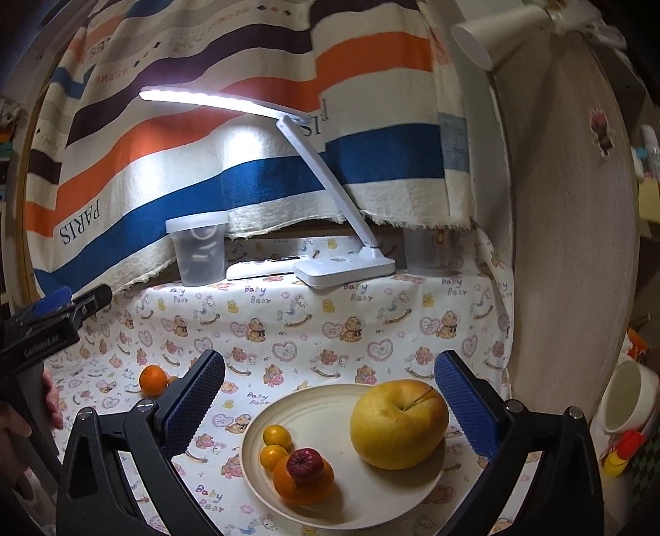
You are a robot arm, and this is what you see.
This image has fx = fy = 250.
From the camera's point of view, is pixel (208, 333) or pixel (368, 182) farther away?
Pixel (208, 333)
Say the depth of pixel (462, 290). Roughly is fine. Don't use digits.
Thirty-one centimetres
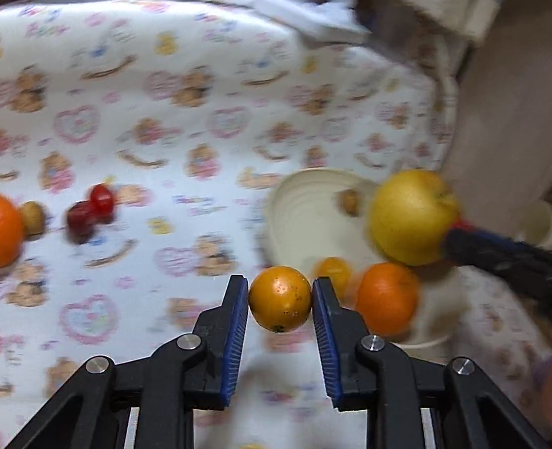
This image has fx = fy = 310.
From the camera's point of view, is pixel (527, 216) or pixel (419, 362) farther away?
Pixel (527, 216)
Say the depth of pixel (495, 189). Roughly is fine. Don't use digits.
Thirty-four centimetres
